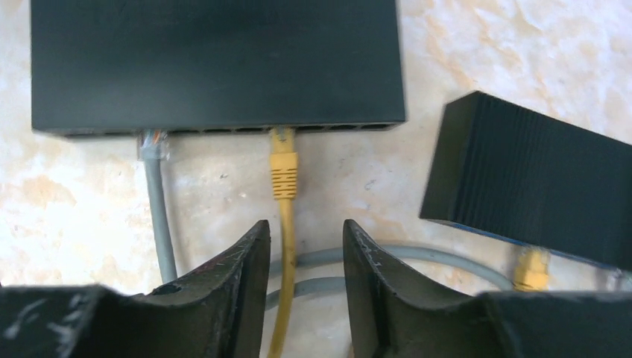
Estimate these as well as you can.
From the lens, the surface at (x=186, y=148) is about 6.3 inches away.
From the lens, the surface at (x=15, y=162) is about 5.8 inches away.
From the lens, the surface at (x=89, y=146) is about 6.0 inches away.
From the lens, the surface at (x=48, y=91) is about 5.0 inches away.
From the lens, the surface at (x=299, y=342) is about 6.4 inches away.
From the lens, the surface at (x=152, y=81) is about 5.3 inches away.
